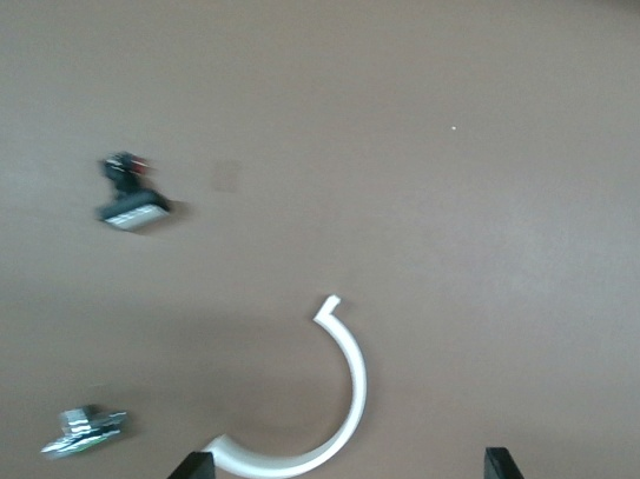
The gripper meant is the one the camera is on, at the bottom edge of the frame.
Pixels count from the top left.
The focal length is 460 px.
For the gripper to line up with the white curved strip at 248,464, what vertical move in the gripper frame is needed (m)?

down by 0.118

